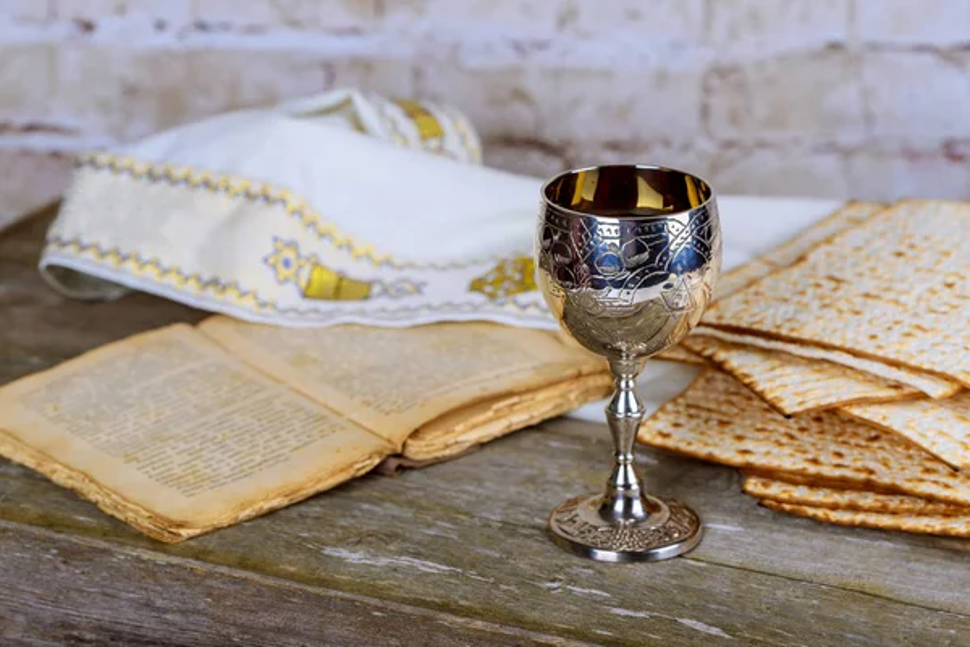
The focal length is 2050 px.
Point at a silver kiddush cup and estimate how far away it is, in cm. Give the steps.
Pixel: (626, 317)
Endpoints: (623, 560), (629, 165)
Size in the image = √((629 - 623)² + (560 - 165)²) = 395 px
Physical size ≈ 14.0 cm
Depth = focal length × physical size / size in the image = 2050 × 14.0 / 395 = 72.7 cm
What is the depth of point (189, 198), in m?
0.965
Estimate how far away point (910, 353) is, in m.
0.777
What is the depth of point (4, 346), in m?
0.932
